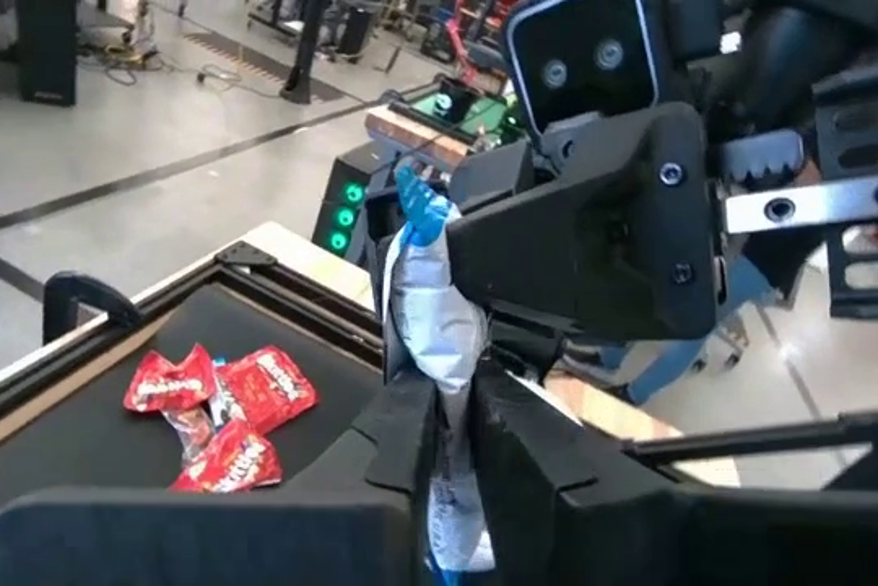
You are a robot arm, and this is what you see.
Q: lateral offset of the red pack @ 267,384 from the end effector's fingertips.
=> 0.151 meters to the left
Q: lateral offset of the red candy @ 169,388 from the end effector's fingertips.
=> 0.230 meters to the left
how far is the red pack @ 267,384 in front of gripper along the direction its pointing
=> 0.367 meters
